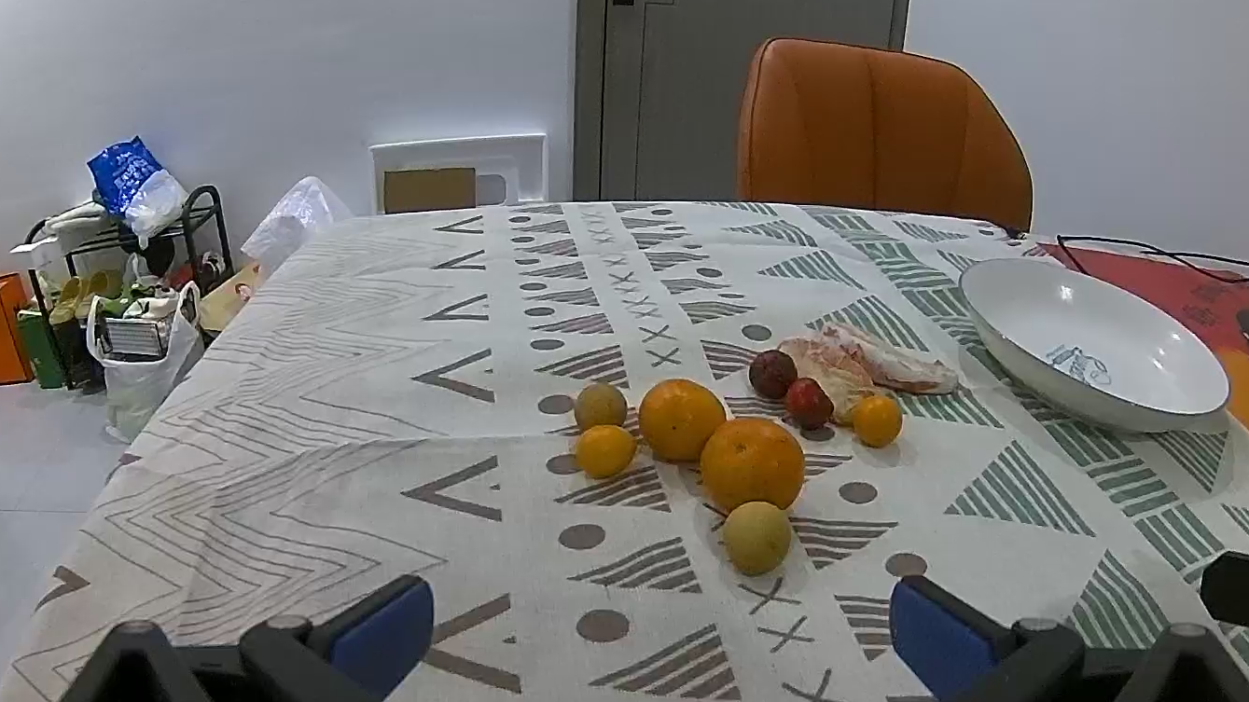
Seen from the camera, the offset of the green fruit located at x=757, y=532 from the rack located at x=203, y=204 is 52 in right, 25 in down and 51 in back.
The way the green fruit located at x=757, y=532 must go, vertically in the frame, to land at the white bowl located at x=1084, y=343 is up.
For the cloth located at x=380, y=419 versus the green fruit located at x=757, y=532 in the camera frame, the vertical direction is up.
